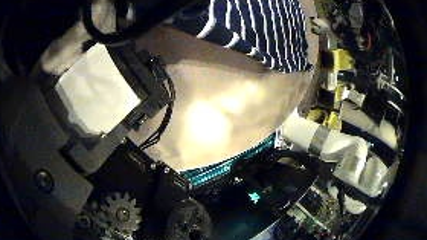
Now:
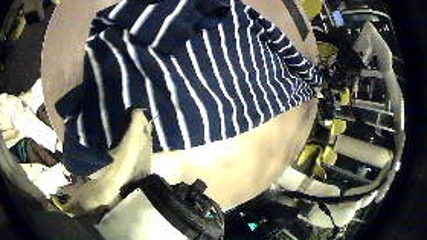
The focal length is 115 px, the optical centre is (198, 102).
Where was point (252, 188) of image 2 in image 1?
[240, 132]
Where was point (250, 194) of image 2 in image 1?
[240, 144]
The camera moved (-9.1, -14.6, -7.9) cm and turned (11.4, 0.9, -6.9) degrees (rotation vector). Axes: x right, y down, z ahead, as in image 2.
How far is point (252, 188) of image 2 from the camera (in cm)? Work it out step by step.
Match in image 1: (240, 132)
Lens distortion: too large to triangulate
Depth by eye ≈ 25.8 cm
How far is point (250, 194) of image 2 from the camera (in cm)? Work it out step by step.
Match in image 1: (240, 144)
Lens distortion: too large to triangulate
Depth by eye ≈ 26.2 cm
